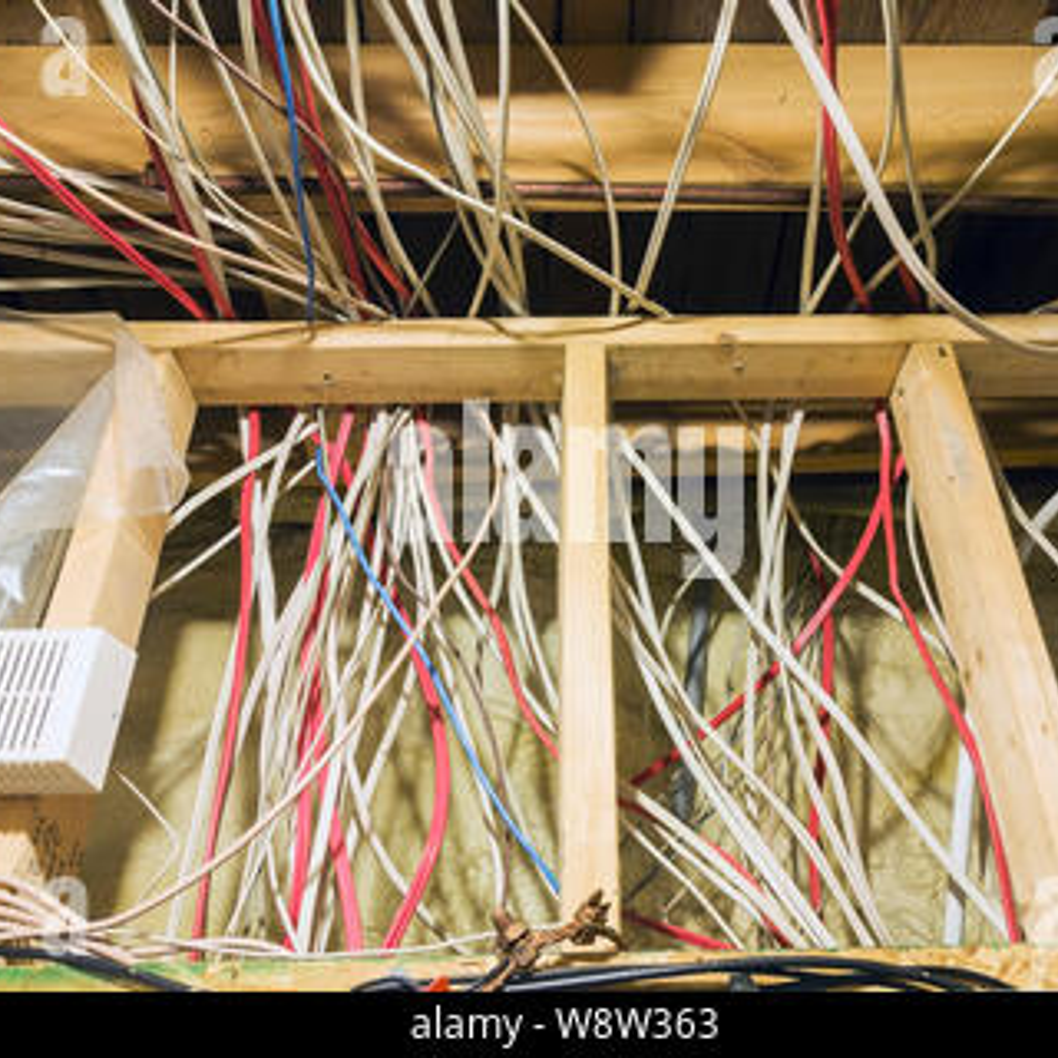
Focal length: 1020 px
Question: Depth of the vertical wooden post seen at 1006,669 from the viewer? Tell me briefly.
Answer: The vertical wooden post seen at 1006,669 appears at a camera distance of 0.796 m.

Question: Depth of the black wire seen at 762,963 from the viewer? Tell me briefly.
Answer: The black wire seen at 762,963 appears at a camera distance of 0.647 m.

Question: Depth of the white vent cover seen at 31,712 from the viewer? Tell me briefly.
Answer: The white vent cover seen at 31,712 appears at a camera distance of 0.724 m.

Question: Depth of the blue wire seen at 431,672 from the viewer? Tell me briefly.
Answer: The blue wire seen at 431,672 appears at a camera distance of 0.943 m.

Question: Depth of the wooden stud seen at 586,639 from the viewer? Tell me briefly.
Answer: The wooden stud seen at 586,639 appears at a camera distance of 0.802 m.

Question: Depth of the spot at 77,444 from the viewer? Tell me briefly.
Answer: The spot at 77,444 appears at a camera distance of 0.910 m.

